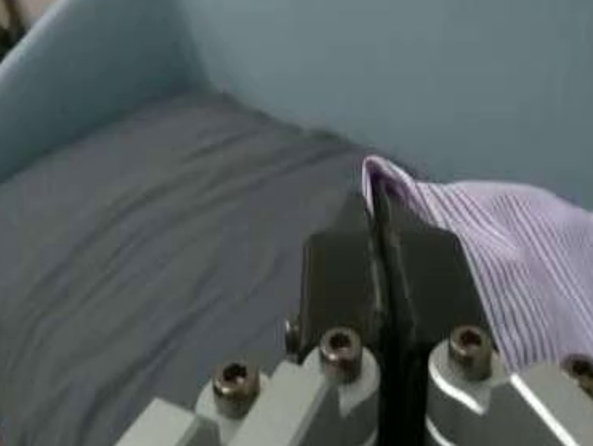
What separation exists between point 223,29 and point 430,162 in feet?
1.83

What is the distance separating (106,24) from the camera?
48.12 inches

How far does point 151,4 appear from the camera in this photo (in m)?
1.25

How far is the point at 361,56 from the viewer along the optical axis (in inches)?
31.89

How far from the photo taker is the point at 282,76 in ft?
3.28

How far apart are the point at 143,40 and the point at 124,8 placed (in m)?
0.07

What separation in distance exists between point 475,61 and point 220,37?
0.65 meters

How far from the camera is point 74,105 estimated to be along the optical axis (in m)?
1.24

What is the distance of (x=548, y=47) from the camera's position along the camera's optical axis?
568mm

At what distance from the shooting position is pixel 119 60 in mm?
1258

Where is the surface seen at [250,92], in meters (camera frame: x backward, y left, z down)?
(-1.115, 0.096, -0.209)

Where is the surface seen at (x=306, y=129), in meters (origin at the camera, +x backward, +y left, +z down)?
(-0.981, -0.021, -0.132)

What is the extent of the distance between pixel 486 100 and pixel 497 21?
0.08 metres

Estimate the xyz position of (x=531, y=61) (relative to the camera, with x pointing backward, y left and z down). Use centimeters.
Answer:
(-59.0, -27.3, -14.0)

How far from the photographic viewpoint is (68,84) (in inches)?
48.08

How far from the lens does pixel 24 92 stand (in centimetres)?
118.8
